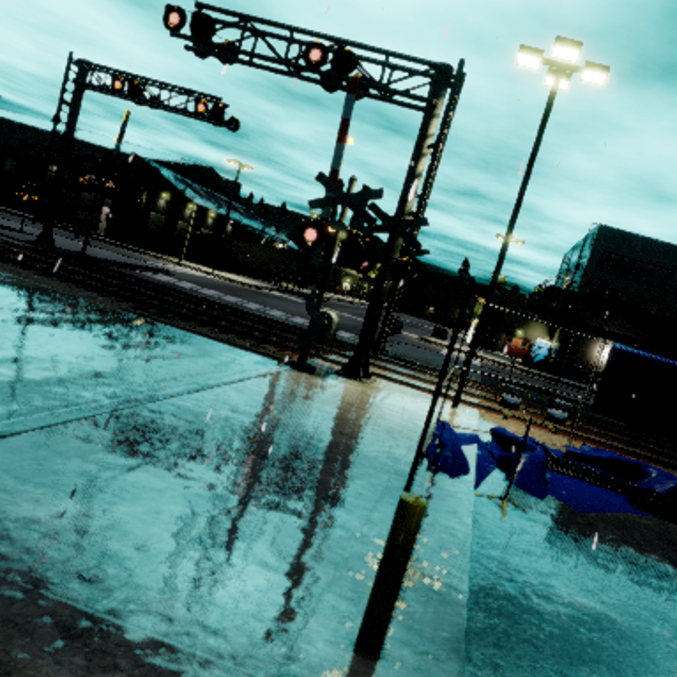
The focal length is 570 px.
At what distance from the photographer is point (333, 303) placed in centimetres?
6753

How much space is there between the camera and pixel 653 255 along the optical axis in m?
51.4

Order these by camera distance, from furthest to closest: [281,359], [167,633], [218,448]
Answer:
[281,359]
[218,448]
[167,633]

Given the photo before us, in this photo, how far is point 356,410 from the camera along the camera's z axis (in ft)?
39.6

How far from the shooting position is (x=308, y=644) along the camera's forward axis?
13.2 feet

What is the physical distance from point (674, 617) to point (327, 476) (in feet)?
15.2

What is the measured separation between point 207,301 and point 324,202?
498 inches

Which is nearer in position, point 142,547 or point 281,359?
point 142,547

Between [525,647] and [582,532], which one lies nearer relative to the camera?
[525,647]

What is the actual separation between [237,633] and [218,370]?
32.7ft

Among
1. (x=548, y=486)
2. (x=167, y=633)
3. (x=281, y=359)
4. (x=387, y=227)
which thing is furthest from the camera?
(x=281, y=359)

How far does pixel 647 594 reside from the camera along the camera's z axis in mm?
6662

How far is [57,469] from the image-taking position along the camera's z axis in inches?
231

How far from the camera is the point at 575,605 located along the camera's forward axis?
590 cm

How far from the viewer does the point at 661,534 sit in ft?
30.9

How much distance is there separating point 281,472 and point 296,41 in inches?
550

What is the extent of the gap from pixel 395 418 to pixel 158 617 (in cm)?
881

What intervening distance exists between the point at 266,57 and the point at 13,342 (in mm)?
10084

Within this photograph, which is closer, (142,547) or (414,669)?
(414,669)

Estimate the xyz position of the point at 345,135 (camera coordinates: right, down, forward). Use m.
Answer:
(0.27, -5.15, 14.81)

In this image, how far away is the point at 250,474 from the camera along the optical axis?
6979 mm

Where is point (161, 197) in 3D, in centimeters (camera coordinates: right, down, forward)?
(-1698, -1376, 5922)

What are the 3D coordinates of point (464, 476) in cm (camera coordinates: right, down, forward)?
(215, 235, 928)
